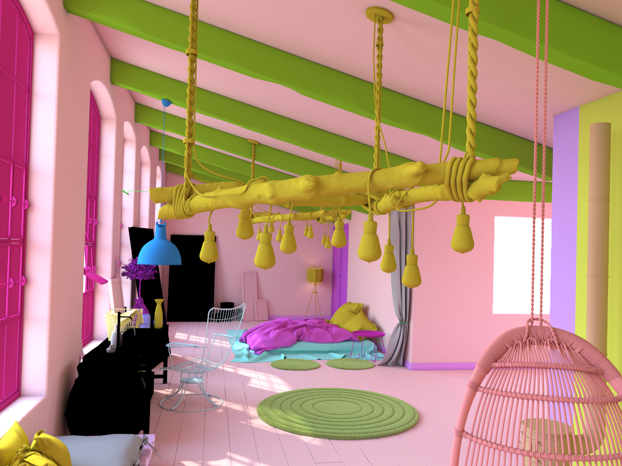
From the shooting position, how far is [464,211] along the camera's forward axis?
241cm

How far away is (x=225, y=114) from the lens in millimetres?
6594

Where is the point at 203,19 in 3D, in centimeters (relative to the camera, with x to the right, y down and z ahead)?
(-90, -184, 452)

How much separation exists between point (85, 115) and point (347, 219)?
8386 mm

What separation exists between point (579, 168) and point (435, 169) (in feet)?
7.90

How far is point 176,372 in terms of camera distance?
8.17 m

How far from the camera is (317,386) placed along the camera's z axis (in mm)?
7574

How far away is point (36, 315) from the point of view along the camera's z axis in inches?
168

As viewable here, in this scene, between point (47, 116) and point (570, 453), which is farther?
point (47, 116)

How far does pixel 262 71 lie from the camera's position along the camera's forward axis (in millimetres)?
4650

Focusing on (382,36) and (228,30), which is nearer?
(382,36)

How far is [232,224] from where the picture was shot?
1424cm

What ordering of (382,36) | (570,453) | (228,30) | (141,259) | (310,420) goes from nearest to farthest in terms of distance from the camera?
(570,453) → (382,36) → (228,30) → (310,420) → (141,259)

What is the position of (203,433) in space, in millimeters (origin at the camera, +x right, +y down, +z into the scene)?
(-1102, 1999, 5536)

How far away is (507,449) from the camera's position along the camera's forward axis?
2181mm

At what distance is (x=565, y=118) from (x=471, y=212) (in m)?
4.79

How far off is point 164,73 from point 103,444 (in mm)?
4275

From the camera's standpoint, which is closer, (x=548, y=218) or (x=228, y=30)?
(x=228, y=30)

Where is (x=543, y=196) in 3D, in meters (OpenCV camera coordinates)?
(1.08, -0.20, 2.50)

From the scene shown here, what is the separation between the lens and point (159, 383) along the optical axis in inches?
294

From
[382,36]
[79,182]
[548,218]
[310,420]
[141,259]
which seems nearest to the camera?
[382,36]

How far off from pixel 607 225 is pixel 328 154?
3.88 meters

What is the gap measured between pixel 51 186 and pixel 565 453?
4.17 m
